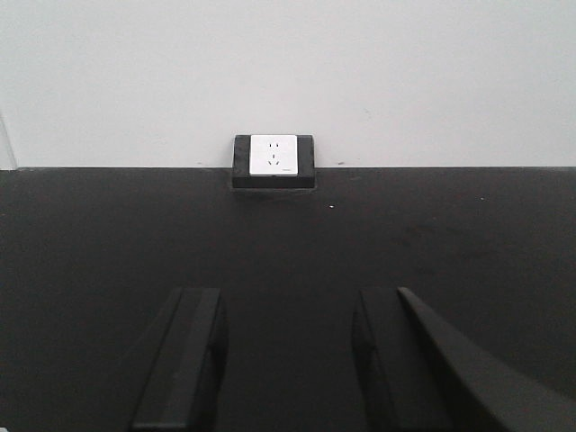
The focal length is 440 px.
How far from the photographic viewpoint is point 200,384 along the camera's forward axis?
0.274 ft

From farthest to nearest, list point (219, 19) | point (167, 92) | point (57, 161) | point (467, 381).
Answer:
point (57, 161)
point (167, 92)
point (219, 19)
point (467, 381)

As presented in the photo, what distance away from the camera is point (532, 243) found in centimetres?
64.4

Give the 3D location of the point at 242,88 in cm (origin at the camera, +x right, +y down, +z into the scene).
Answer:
(-7.9, -20.1, 78.8)

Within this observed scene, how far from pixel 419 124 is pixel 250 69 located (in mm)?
325

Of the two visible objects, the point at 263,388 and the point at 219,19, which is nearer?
the point at 263,388

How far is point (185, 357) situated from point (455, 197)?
741 mm

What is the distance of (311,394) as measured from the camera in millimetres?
427

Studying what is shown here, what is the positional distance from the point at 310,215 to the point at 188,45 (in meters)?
0.352

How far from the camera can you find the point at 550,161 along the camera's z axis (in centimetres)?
86.0

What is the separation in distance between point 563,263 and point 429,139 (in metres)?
0.326

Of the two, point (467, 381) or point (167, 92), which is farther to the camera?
point (167, 92)

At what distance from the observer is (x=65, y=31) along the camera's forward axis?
0.738 metres

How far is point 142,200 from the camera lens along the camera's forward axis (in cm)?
75.0

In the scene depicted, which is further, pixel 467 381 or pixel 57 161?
pixel 57 161

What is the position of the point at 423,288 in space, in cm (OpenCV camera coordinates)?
(17.1, 10.9, 55.9)

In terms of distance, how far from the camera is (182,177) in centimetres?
82.3

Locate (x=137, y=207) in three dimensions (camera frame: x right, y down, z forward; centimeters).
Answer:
(-24.5, 0.9, 73.0)

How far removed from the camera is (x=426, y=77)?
2.562 ft

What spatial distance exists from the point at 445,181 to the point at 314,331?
1.472ft

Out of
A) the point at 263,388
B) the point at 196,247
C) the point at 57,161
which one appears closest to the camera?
the point at 263,388

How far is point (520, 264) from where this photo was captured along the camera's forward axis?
1.978 ft

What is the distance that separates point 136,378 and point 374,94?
772 mm
